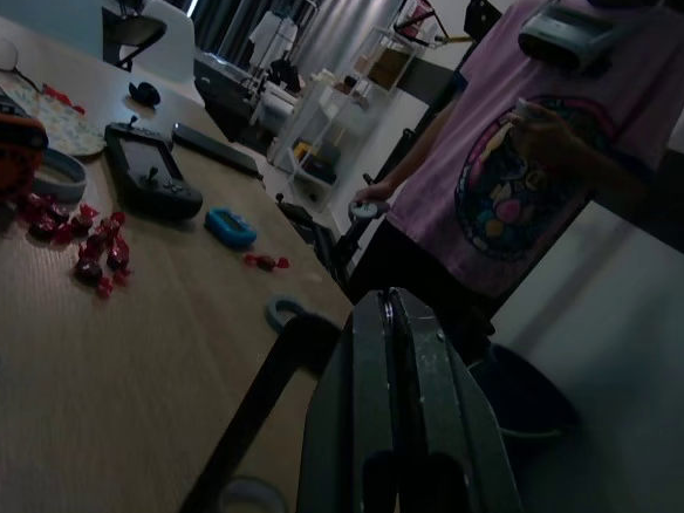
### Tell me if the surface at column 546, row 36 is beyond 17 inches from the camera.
Yes

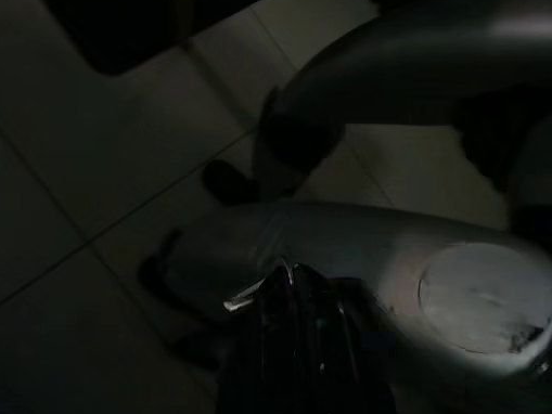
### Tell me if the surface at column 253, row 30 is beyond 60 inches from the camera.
No

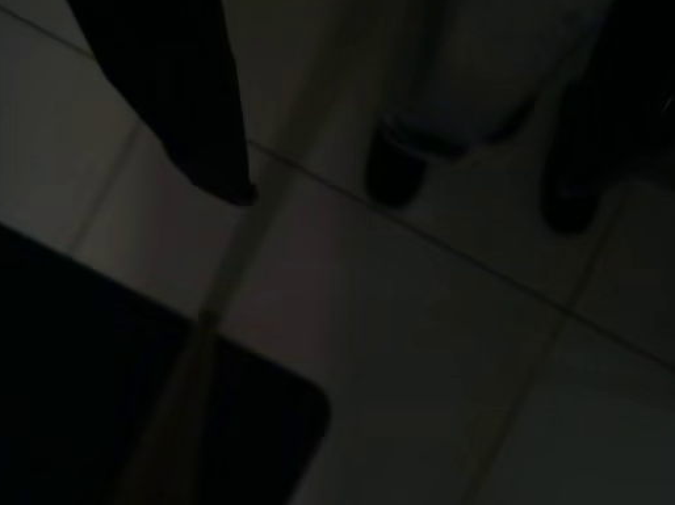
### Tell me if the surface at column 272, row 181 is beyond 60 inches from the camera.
No

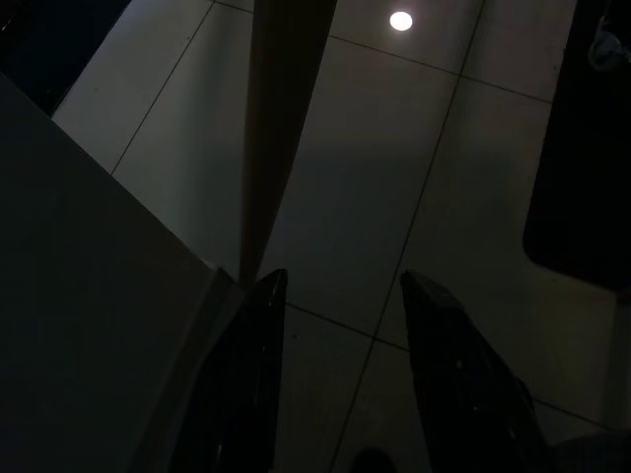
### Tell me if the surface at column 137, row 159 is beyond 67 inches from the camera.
No

